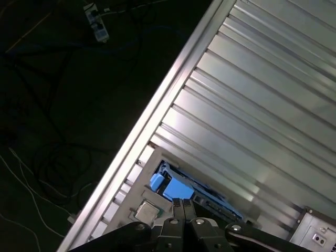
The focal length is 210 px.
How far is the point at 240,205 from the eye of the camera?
0.365 m

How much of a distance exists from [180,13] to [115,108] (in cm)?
68.5

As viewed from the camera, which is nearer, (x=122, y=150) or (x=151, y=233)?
(x=151, y=233)

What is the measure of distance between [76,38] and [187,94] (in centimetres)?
109.8

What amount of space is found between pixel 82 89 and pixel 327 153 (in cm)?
118.2

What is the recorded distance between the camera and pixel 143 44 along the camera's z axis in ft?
4.010

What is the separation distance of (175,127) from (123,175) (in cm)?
12.5

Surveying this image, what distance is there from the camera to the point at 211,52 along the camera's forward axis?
380mm

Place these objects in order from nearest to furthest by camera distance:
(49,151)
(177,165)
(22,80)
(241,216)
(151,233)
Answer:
(151,233)
(241,216)
(177,165)
(22,80)
(49,151)

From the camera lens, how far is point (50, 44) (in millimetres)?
1194

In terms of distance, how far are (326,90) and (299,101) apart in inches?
2.16

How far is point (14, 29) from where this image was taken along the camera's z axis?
1.197 metres

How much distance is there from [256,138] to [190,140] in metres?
0.120

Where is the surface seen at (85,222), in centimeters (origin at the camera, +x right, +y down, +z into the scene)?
(-14.7, 16.7, 36.7)

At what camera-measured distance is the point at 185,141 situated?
373 mm

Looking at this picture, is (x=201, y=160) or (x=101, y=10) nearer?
(x=201, y=160)

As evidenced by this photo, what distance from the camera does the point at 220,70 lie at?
1.243 ft

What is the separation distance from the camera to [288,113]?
376mm

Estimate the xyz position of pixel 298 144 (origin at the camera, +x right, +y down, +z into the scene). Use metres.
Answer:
(0.237, 0.028, 0.374)

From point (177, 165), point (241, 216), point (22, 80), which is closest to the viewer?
point (241, 216)

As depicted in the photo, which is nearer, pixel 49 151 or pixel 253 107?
pixel 253 107

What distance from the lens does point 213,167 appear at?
37.2 centimetres

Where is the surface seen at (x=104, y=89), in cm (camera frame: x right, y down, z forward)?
(-36.9, -22.9, 121.1)
